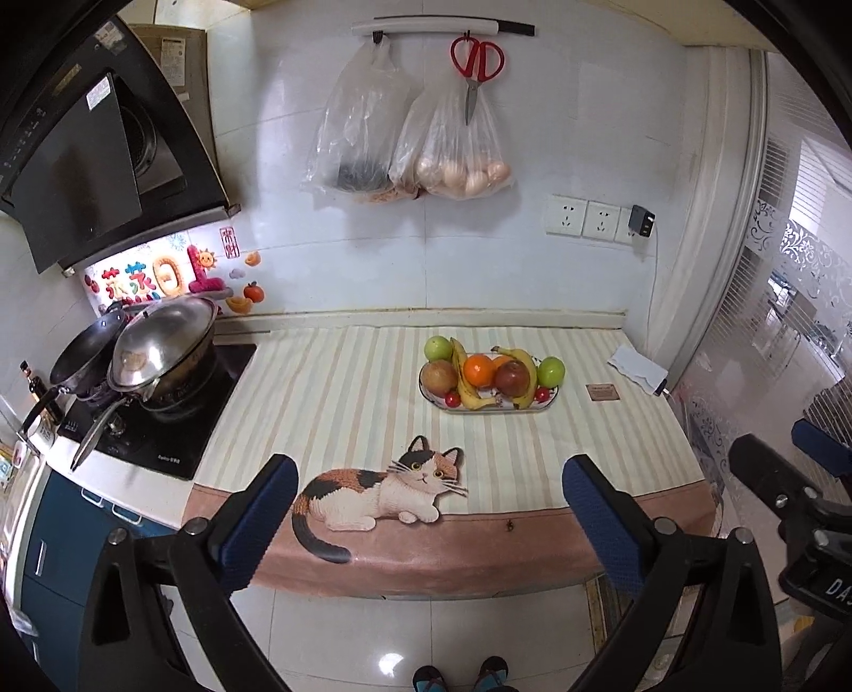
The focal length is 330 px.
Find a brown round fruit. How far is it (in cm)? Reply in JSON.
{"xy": [439, 378], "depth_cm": 59.1}
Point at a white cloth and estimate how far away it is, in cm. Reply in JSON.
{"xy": [628, 361], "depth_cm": 68.7}
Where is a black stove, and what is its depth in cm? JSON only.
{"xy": [166, 447], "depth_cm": 51.3}
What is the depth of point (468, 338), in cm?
78.1
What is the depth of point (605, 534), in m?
0.078
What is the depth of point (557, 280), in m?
0.742
